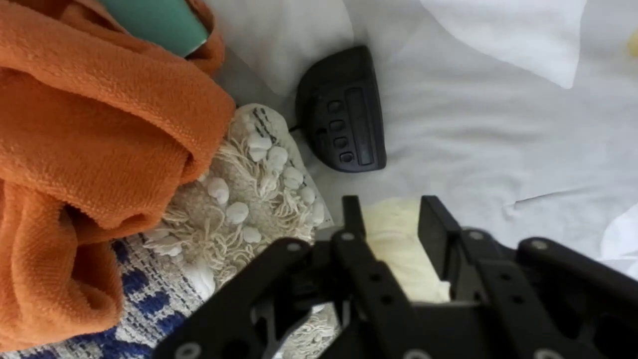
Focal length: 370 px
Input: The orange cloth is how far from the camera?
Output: About 17.7 centimeters.
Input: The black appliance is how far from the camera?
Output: About 26.8 centimeters.
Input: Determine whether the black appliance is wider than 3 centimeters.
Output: Yes.
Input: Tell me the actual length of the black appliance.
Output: About 9.3 centimeters.
